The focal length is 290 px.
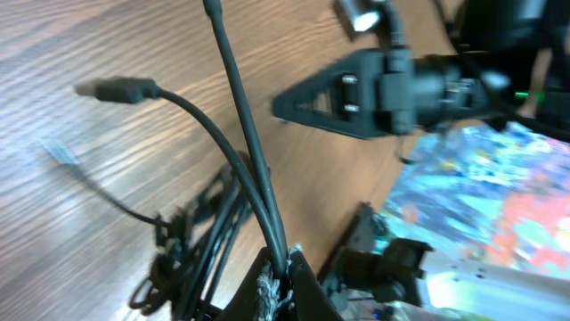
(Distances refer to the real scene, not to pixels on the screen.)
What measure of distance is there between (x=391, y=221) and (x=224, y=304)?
987mm

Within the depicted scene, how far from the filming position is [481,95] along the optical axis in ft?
0.75

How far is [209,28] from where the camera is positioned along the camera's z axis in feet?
1.39

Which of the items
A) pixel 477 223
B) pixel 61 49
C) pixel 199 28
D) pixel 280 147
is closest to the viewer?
pixel 61 49

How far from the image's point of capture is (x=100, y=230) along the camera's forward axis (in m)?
0.30

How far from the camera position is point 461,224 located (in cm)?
102.0

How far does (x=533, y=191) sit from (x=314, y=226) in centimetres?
72.1

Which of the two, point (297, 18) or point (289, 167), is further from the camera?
point (297, 18)

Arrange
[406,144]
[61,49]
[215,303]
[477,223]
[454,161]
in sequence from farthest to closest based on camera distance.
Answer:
1. [477,223]
2. [454,161]
3. [406,144]
4. [215,303]
5. [61,49]

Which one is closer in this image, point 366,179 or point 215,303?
point 215,303

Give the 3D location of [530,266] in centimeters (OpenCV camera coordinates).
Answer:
(81.9, 35.2, 96.0)

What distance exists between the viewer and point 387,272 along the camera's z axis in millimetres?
404

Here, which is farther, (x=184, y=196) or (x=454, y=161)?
(x=454, y=161)

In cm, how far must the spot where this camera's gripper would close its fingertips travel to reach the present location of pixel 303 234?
40.9

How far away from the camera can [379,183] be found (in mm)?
675

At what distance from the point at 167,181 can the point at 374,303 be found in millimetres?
357

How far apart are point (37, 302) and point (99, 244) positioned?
0.07 meters

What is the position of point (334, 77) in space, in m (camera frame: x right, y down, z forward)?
(0.036, -0.063, 0.218)

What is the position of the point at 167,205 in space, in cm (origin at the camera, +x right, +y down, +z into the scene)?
(-14.4, 5.4, 35.1)

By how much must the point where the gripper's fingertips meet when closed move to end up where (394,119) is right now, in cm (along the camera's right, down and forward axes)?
(8.0, -6.4, 11.7)

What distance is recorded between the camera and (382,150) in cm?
70.4

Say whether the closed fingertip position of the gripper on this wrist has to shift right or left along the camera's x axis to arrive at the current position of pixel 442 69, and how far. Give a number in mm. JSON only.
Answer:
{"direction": "right", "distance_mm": 124}

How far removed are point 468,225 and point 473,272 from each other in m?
0.78

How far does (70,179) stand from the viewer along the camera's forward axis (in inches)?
11.44

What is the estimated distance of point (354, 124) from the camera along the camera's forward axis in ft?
0.71

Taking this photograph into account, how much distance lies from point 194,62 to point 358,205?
0.42 m

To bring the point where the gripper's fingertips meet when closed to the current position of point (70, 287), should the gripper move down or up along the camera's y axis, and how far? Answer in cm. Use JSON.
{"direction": "down", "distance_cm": 9.0}
